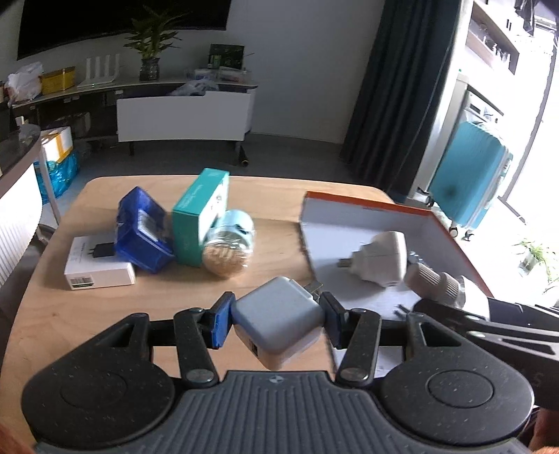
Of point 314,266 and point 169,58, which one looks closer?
point 314,266

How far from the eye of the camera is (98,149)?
1.184 meters

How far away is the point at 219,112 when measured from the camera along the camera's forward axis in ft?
3.284

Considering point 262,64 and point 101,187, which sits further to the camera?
point 262,64

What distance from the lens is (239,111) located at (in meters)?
1.020

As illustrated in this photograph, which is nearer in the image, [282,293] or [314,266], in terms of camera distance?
[282,293]

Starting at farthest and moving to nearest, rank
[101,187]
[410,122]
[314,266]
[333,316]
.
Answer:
[410,122] > [101,187] > [314,266] > [333,316]

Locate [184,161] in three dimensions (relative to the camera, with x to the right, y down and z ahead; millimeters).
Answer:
(-479, -395, 1240)

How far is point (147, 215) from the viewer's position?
9.43 inches

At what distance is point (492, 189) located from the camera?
3.239ft

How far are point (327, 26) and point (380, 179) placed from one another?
3.137ft

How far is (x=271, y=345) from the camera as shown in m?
0.109

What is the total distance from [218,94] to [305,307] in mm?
1067

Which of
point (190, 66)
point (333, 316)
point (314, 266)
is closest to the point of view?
point (333, 316)

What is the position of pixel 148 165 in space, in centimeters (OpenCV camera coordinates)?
(-65.7, -37.4, 117.1)

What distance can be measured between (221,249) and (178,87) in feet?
3.473

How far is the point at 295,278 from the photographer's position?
0.280 m

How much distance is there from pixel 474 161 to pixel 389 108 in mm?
535

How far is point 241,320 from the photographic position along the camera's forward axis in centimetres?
11.9

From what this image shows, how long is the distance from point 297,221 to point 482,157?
4.007ft

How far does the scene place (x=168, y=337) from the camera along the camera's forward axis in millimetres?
88

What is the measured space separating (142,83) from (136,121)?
0.205m

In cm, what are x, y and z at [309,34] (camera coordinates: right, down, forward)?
(17.4, -115.9, 114.0)
